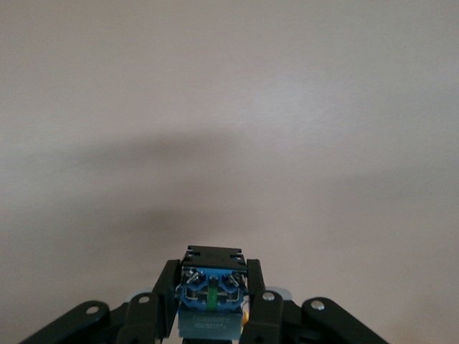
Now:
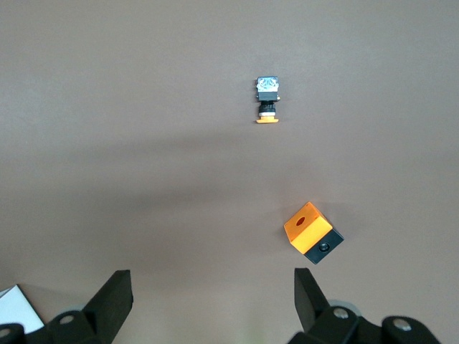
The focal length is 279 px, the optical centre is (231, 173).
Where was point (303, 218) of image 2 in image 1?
out of view
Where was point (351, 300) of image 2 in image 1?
out of view
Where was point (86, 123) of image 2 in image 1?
[111, 257]
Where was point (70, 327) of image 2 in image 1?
on the gripper
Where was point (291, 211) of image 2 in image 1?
out of view
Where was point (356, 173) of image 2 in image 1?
out of view
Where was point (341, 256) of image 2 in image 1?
out of view
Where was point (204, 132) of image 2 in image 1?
[291, 264]
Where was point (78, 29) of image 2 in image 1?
[104, 122]
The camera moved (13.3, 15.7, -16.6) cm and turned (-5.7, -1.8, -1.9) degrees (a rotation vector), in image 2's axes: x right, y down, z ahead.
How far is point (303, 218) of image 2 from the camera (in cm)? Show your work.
In image 1: out of view, so can't triangulate
Estimated depth ≈ 51.2 cm
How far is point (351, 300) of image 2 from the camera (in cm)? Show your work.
In image 1: out of view, so can't triangulate
Estimated depth ≈ 59.6 cm
